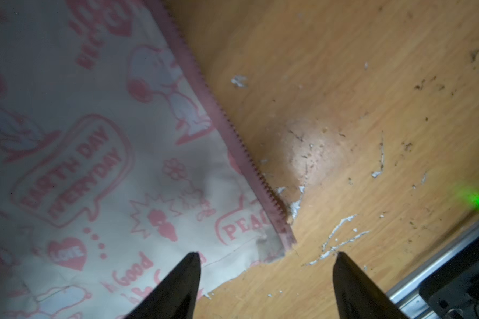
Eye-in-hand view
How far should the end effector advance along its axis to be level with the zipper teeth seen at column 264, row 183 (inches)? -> 1.7 inches
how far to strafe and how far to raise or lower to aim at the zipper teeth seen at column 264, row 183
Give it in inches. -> right 0.1 inches, up 0.7 inches
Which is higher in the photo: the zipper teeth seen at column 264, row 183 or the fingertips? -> the zipper teeth seen at column 264, row 183
